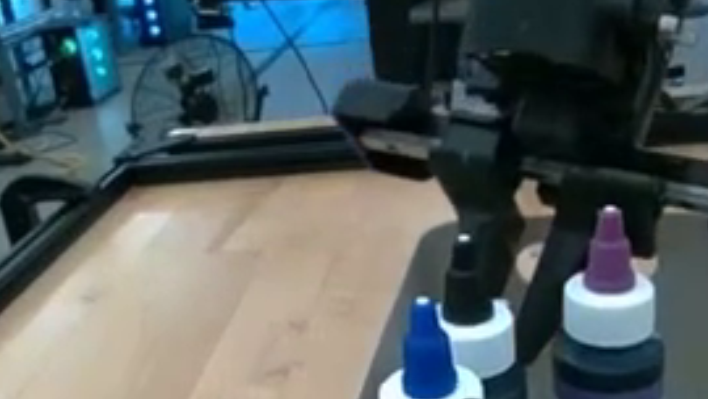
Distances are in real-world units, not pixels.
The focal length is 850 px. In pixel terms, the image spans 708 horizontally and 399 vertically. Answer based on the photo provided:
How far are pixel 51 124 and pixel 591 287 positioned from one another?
4687 millimetres

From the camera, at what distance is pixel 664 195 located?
0.299 m

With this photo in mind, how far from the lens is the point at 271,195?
2.271 feet

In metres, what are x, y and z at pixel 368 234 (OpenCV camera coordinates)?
(0.010, 0.025, 0.587)

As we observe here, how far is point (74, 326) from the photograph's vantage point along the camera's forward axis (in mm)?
512

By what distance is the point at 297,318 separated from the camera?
482 millimetres

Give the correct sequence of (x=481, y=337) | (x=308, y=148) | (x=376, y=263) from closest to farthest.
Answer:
1. (x=481, y=337)
2. (x=376, y=263)
3. (x=308, y=148)

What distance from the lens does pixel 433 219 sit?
0.598 meters

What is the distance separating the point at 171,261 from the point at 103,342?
0.354ft

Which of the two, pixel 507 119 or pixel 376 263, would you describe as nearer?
pixel 507 119

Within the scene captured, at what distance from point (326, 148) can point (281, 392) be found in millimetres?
346

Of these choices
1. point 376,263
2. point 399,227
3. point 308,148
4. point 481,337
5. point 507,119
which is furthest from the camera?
point 308,148

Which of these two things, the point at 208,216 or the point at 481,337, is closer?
the point at 481,337

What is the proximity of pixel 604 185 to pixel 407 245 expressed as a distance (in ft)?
0.875

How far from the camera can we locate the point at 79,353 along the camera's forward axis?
0.478 m

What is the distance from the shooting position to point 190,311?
20.11 inches

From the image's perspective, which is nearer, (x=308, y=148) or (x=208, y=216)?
(x=208, y=216)

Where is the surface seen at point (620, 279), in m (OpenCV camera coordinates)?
(0.077, 0.023, 0.244)

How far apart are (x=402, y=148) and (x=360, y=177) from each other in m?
0.356

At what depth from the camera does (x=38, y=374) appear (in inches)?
18.15

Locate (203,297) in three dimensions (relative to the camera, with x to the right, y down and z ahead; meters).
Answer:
(-0.093, 0.062, 0.525)

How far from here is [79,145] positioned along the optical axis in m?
4.058

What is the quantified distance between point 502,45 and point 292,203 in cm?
40.1
